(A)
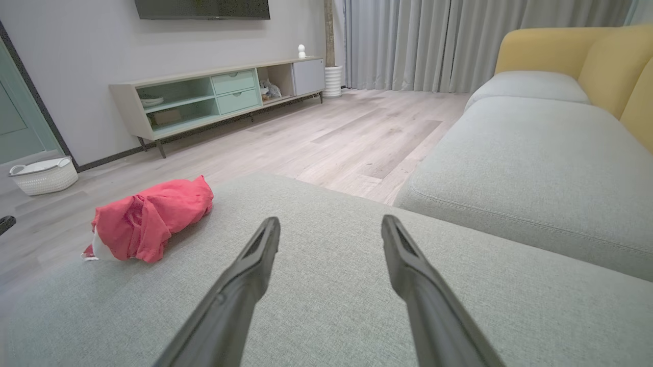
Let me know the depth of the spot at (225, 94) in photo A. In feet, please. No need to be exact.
7
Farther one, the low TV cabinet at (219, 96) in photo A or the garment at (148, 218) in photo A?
low TV cabinet
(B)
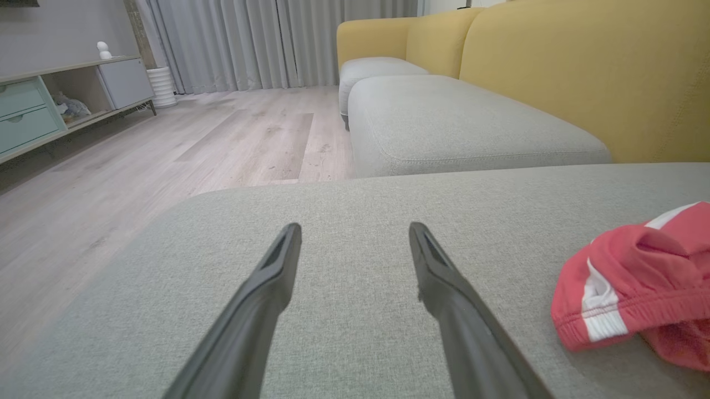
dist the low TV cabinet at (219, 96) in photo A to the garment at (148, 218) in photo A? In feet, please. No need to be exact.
6
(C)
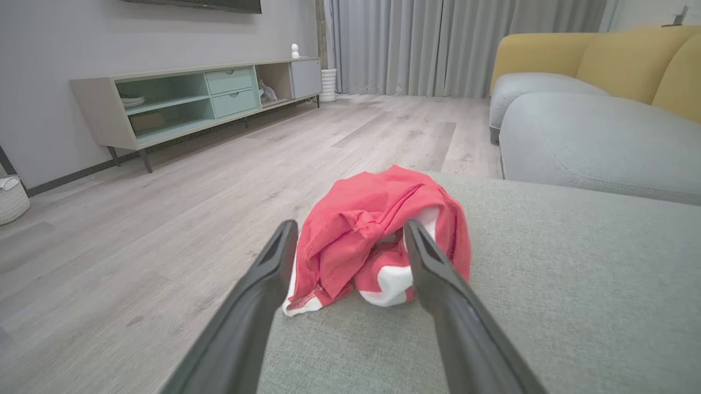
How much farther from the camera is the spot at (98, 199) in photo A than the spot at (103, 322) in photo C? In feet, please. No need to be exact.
2
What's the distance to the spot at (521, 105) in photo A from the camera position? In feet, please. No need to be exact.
3
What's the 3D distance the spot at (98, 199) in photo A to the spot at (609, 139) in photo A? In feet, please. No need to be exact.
7
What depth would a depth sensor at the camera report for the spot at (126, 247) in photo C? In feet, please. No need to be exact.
3
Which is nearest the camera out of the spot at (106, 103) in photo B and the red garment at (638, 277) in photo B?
red garment at (638, 277) in photo B
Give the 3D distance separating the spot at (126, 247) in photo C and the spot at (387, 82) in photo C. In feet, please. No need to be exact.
11
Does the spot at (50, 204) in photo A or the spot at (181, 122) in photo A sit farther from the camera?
spot at (181, 122) in photo A
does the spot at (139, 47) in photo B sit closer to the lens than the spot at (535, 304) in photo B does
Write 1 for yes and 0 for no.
0
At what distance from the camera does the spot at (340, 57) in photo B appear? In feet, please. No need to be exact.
9
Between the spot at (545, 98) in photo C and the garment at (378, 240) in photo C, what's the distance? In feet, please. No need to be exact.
4
